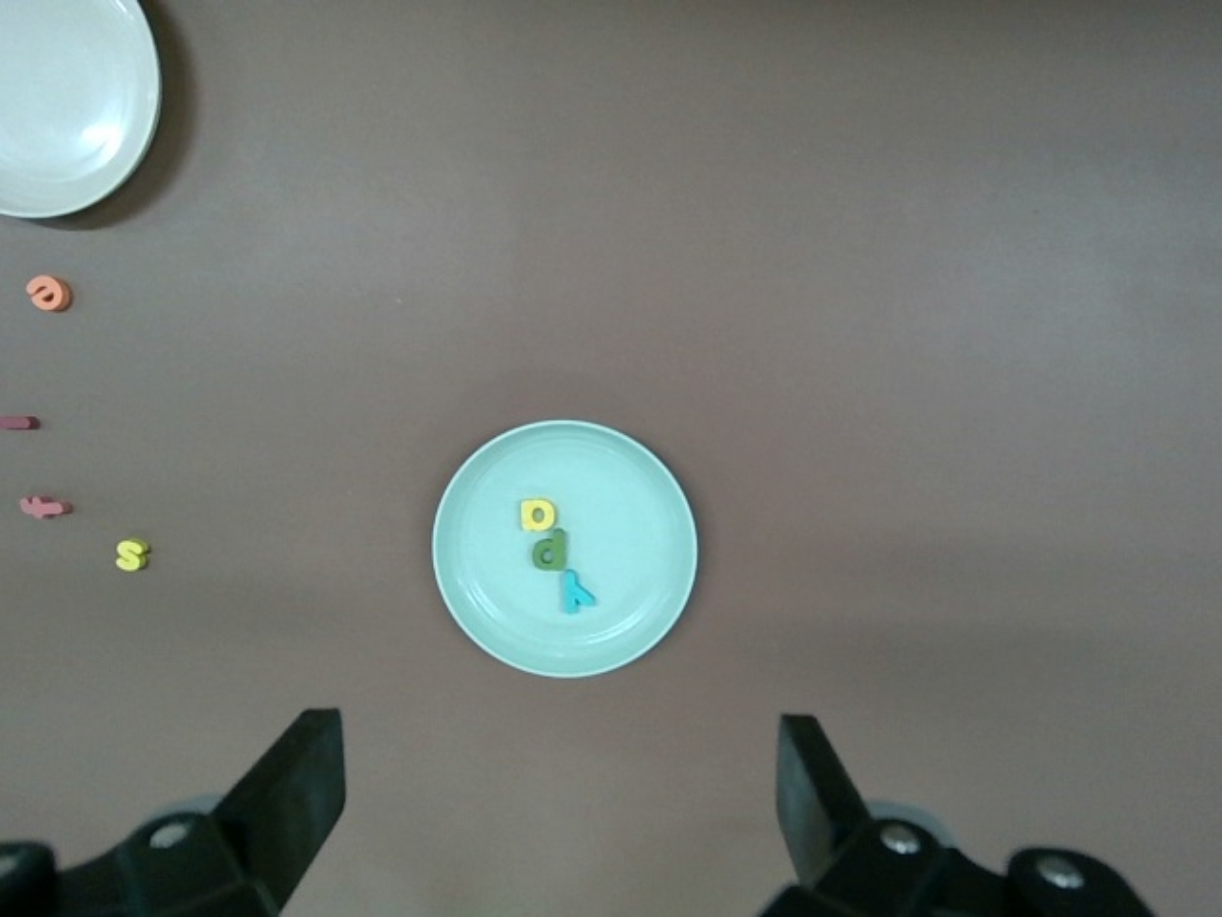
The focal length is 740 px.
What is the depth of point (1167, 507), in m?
0.562
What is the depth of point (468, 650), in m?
0.596
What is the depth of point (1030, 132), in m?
0.525
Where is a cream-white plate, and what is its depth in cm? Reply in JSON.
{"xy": [79, 58], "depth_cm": 52.8}
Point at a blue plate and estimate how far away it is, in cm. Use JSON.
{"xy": [575, 602], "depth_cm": 57.8}
